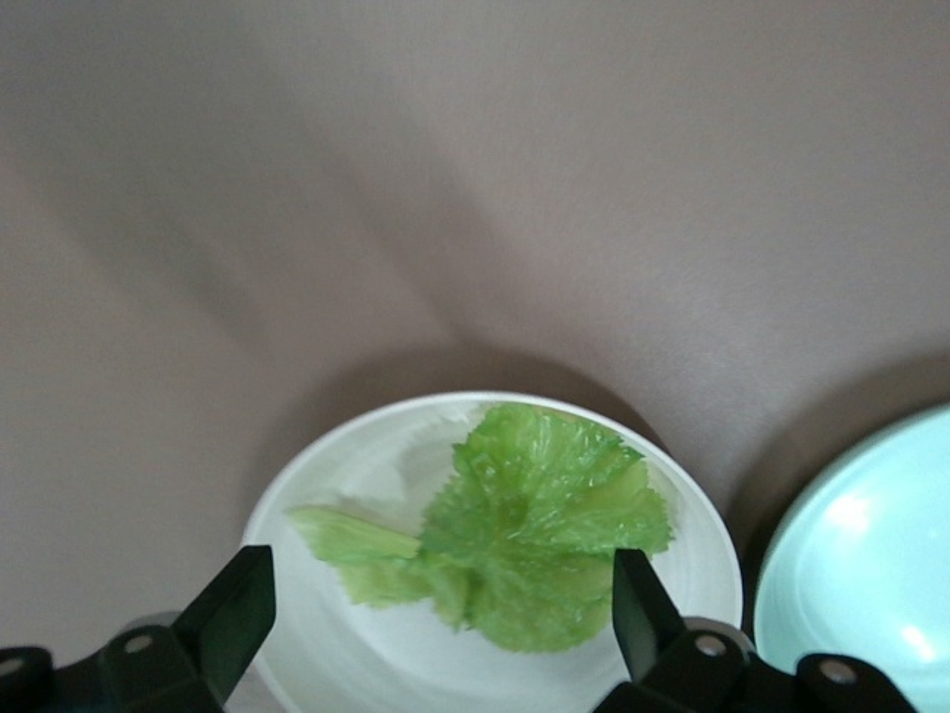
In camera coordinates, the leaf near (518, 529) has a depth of 26 cm.
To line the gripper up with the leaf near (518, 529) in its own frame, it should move 3 cm to the right and 2 cm down.
